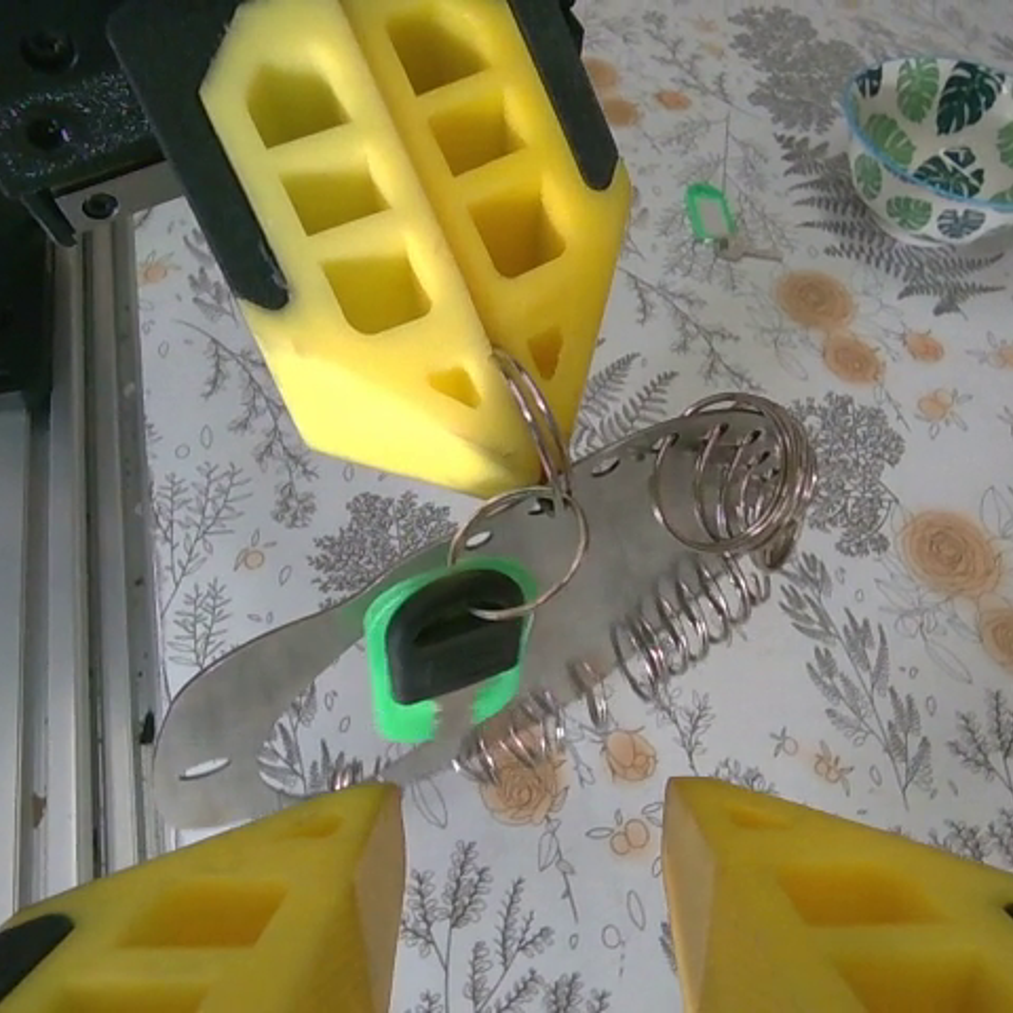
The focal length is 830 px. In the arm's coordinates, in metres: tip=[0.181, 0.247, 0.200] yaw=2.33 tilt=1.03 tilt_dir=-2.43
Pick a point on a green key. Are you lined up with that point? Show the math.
Green key: at (446, 644)
Going straight down, the gripper lands at: (483, 963)
Gap right in the image ≈ -0.010 m
Gap up in the image ≈ 0.021 m
Image right, in the arm's axes = (cos(yaw), sin(yaw)) = (cos(2.33), sin(2.33)) = (-0.688, 0.725)
Image up, in the arm's axes = (-sin(yaw), cos(yaw)) = (-0.725, -0.688)
Move = gap right × image right + gap up × image up = -0.010 × (-0.688, 0.725) + 0.021 × (-0.725, -0.688) = (-0.008, -0.022) m
Goal = tip + move = (0.181, 0.247) + (-0.008, -0.022) = (0.173, 0.225) m
Length of the move = √((-0.008)² + (-0.022)²) = 0.023 m
Lined up (within 0.02 m)? 0.023 ≥ 0.02, so no
